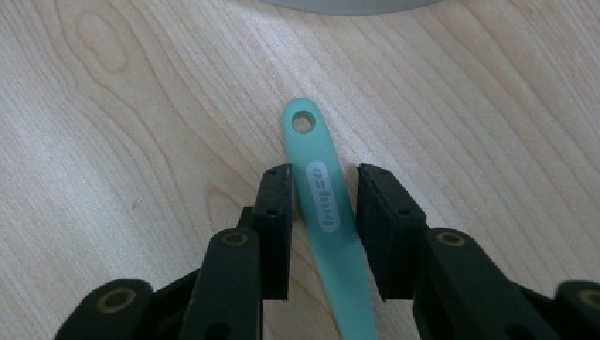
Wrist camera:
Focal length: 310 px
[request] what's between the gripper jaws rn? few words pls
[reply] a teal handle
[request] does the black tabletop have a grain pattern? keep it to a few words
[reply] yes, but it's light wood, not black
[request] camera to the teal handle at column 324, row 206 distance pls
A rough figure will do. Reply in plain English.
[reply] Looks like 4 inches.
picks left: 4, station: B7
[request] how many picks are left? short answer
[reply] 4 picks
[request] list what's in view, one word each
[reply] handle, gripper, table
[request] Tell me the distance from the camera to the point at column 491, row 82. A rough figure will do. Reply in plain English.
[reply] Depth: 4 inches.
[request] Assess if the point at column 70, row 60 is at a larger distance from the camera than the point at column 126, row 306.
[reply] Yes
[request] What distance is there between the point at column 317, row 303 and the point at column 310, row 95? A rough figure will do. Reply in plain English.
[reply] ~3 inches
